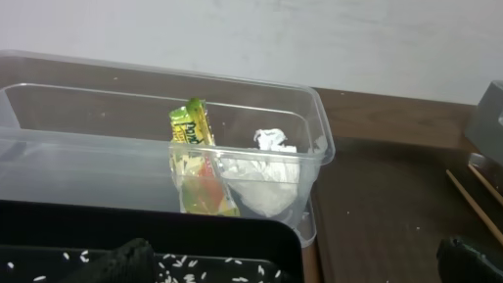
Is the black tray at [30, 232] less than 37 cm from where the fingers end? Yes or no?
Yes.

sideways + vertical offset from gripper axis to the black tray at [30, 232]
Left by 20.6 cm / down by 10.0 cm.

